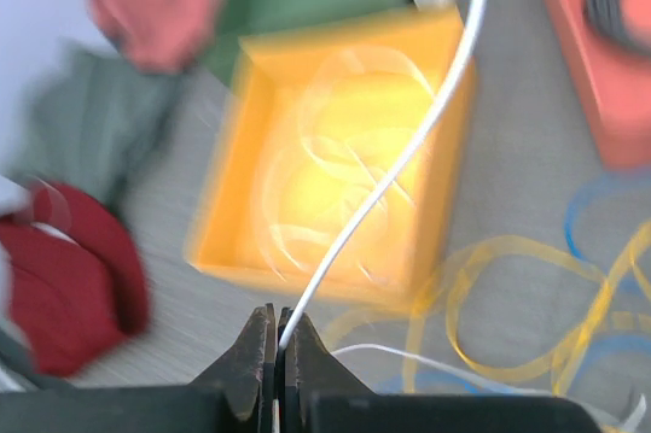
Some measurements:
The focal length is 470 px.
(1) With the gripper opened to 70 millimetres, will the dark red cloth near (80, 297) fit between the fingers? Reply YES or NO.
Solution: NO
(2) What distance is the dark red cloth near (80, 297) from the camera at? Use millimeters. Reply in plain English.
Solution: The depth is 474 millimetres.
